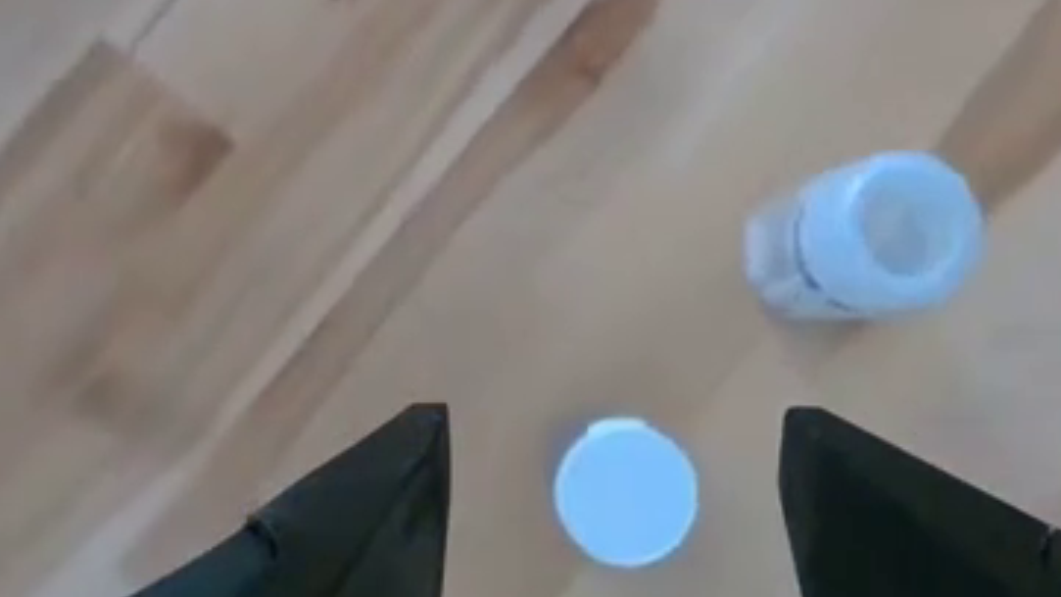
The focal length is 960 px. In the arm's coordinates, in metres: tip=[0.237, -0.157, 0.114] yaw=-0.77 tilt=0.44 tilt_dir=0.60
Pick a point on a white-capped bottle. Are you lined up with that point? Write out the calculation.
White-capped bottle: at (627, 492)
Spot straight below the gripper: (539, 403)
Offset right in the image ≈ 0.012 m
Offset up in the image ≈ -0.016 m
Image right, in the arm's axes = (cos(yaw), sin(yaw)) = (cos(-0.77), sin(-0.77)) = (0.718, -0.696)
Image up, in the arm's axes = (-sin(yaw), cos(yaw)) = (0.696, 0.718)
Move = offset right * image right + offset up * image up = 0.012 * (0.718, -0.696) + (-0.016) * (0.696, 0.718) = (-0.003, -0.020) m
Target = tip + move = (0.237, -0.157) + (-0.003, -0.020) = (0.234, -0.177) m
Length of the move = sqrt((-0.003)^2 + (-0.020)^2) = 0.02022 m
Lined up (within 0.02 m)? 0.02022 >= 0.02, so no
